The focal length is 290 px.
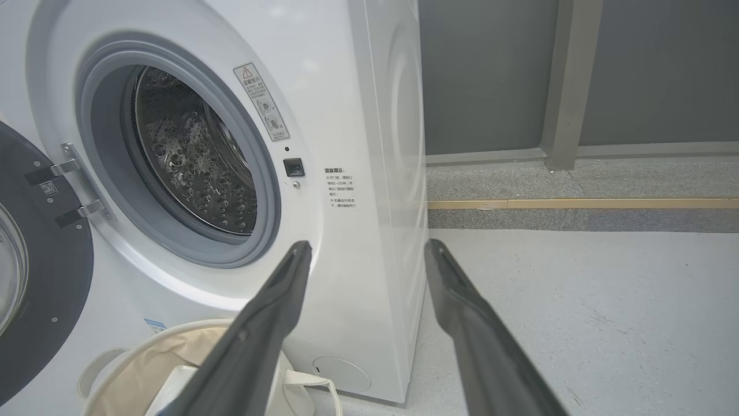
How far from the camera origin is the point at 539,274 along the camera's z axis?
0.773 m

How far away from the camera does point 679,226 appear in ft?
2.669

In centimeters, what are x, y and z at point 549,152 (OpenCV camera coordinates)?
(68.0, -19.9, 105.4)

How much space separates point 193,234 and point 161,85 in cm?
25.6

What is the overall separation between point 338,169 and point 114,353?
59.7cm

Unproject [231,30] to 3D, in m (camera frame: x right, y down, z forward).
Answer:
(-0.132, -0.171, 0.272)

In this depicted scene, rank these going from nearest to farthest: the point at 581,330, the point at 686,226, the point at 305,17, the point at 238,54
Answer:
1. the point at 305,17
2. the point at 238,54
3. the point at 581,330
4. the point at 686,226

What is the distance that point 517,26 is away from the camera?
943 millimetres

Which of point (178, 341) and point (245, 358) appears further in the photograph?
point (178, 341)

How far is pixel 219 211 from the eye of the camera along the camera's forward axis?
0.534m

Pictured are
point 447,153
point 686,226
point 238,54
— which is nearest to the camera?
point 238,54

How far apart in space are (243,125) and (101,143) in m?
0.277

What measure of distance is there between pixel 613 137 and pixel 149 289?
1471 millimetres

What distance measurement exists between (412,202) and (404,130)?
0.438 ft

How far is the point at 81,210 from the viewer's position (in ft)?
1.477

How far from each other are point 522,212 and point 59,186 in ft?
3.651

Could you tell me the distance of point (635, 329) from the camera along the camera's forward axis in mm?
585

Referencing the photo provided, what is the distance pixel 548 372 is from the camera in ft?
1.715

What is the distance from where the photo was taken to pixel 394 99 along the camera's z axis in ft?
1.239

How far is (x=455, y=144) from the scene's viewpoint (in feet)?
3.903

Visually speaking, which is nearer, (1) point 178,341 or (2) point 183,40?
(2) point 183,40

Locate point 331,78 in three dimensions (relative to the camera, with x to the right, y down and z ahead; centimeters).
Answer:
(-3.3, -11.7, 26.1)

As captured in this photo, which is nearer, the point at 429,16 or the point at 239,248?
the point at 239,248
